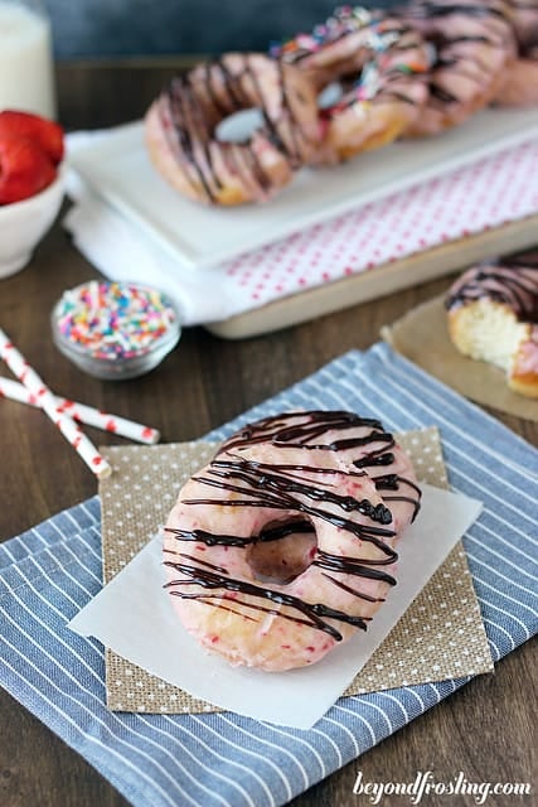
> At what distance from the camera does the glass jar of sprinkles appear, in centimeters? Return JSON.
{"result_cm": 78.7}
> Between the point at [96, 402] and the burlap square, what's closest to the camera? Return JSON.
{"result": "burlap square"}
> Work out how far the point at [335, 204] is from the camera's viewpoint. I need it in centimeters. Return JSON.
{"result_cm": 85.9}
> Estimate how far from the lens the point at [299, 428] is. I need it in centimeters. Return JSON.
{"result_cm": 68.9}
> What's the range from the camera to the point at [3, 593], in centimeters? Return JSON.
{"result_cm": 67.6}
